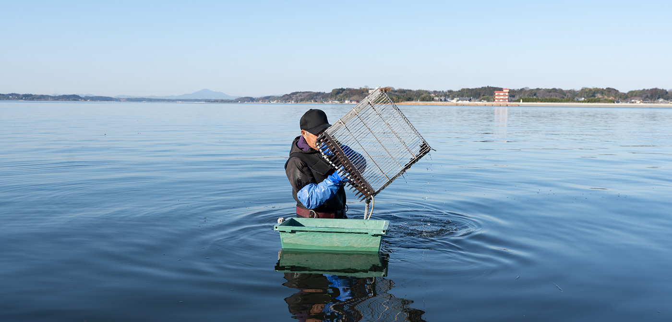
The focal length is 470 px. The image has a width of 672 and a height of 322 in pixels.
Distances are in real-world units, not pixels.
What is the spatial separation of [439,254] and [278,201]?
4.57 meters

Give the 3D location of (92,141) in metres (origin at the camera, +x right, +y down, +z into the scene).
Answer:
(-11.35, -0.91, 21.84)

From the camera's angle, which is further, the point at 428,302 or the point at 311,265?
the point at 311,265

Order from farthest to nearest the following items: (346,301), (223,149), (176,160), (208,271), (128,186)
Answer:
(223,149) > (176,160) > (128,186) > (208,271) > (346,301)

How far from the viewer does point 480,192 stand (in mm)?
11320

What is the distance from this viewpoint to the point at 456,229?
26.4 ft

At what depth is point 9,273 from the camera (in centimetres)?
567

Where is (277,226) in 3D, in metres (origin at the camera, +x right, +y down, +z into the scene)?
(-0.71, 0.79, 5.66)

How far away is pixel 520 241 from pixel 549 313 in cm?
274

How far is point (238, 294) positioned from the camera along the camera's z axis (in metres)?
5.15

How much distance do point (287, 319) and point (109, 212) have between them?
19.2 feet

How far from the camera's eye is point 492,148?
21500 millimetres

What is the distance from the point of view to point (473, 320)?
4566 mm

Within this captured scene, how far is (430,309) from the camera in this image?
4.82 meters

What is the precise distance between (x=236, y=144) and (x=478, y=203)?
14270mm

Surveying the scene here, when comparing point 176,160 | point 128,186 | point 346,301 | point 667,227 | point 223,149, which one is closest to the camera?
point 346,301

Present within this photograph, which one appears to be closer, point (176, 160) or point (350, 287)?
point (350, 287)

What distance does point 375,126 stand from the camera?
5820mm

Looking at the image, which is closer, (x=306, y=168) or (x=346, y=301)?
(x=346, y=301)

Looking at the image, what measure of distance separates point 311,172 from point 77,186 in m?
7.89

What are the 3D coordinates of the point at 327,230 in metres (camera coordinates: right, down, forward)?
(-0.10, 0.84, 5.61)

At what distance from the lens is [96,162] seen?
15250 millimetres

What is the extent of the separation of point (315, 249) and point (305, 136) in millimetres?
1421
